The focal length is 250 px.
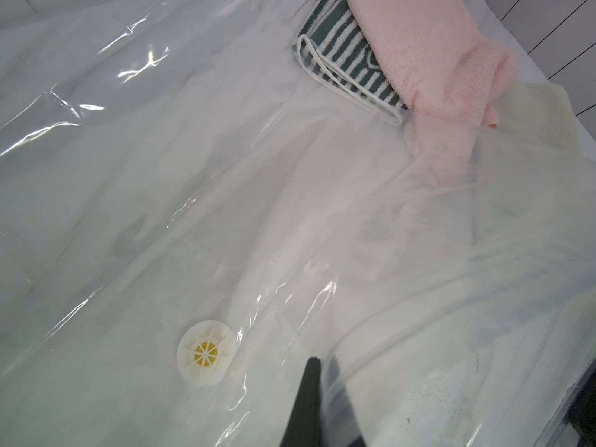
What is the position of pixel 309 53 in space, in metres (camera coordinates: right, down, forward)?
(0.016, -0.211, 0.330)

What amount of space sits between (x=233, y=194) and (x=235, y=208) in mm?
15

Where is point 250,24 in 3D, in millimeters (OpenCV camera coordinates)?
(-62, -243, 330)

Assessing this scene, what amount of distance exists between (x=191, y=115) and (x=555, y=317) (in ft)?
1.692

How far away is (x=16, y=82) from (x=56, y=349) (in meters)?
0.254

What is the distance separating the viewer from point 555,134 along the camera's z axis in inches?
14.20

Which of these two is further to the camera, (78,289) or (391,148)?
(391,148)

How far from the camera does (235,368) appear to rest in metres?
0.246

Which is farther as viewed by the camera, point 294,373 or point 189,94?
point 189,94

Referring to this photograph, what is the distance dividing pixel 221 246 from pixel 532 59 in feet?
2.047

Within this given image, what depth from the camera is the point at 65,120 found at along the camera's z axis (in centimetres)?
26.9

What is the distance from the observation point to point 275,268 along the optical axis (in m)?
0.271

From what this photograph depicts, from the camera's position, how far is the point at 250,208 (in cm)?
28.1

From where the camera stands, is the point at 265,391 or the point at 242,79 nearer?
the point at 265,391

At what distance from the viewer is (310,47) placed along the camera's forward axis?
32.3cm

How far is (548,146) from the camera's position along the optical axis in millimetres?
355

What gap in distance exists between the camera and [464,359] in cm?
28.4

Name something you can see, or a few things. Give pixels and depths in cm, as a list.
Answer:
- pink towel (438, 58): 33.7 cm
